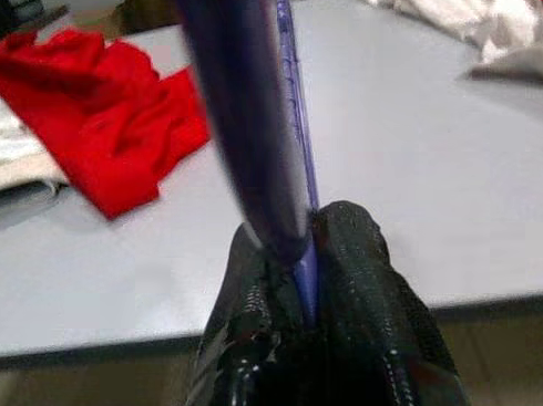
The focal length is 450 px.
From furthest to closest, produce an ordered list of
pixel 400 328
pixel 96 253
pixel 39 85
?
pixel 39 85 > pixel 96 253 > pixel 400 328

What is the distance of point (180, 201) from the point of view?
33.4 cm

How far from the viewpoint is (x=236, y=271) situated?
7.3cm

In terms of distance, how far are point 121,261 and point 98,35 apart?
1.045ft

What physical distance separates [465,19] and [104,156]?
41.0cm

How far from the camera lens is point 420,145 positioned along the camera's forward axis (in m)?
0.33

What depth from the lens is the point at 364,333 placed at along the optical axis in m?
0.06

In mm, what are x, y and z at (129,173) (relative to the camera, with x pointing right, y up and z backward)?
(-106, 22, -334)

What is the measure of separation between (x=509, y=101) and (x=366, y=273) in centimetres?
34.5

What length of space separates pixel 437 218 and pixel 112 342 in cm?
19.4

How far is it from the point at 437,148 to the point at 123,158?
0.773ft

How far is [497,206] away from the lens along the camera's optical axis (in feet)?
0.85

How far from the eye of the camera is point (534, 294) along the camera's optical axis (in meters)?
0.21

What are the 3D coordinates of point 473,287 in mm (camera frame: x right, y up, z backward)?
(100, -42, -221)

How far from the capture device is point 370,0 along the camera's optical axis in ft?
2.16

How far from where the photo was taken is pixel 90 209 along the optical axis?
0.35m

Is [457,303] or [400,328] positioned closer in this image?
[400,328]

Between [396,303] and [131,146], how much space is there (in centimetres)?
34.2

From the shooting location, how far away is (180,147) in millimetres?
376

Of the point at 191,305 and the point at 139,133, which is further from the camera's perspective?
the point at 139,133

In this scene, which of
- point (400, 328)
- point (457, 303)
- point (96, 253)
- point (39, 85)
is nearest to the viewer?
point (400, 328)

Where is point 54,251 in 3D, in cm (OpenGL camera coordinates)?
(-15.1, -3.4, -31.5)

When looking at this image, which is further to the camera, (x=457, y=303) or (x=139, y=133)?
(x=139, y=133)
